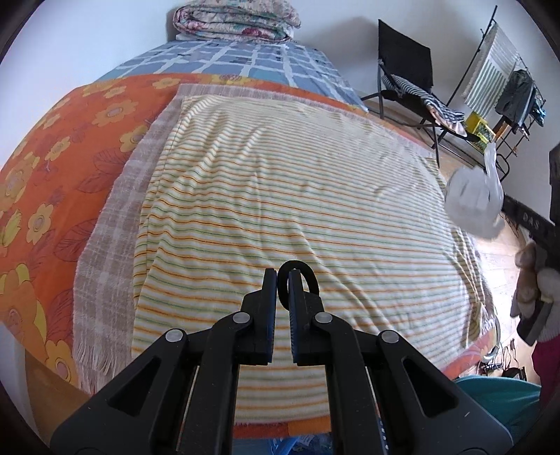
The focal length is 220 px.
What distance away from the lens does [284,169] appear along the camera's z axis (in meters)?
0.269

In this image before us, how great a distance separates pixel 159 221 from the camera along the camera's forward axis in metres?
0.185

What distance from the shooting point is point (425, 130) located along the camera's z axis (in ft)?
5.006

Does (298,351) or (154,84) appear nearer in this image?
(298,351)

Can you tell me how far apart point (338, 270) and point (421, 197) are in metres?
0.253

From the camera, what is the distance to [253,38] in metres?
0.910

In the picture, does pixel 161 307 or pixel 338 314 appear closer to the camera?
pixel 161 307

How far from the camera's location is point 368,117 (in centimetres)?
50.9

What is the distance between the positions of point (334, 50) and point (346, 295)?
181.7cm

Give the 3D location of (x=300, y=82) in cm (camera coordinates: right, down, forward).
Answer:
(6.4, -44.7, 59.2)

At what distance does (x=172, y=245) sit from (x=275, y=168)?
156 millimetres

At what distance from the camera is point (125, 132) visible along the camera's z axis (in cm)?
26.5

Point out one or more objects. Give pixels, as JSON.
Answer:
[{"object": "small black ring", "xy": [306, 275]}]

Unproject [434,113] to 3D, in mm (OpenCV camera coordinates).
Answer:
(717, -504, 727)

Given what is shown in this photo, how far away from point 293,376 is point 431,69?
2.008 metres

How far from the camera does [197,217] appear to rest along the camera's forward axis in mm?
202

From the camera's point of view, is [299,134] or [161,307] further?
[299,134]

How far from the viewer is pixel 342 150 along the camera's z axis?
0.337 m
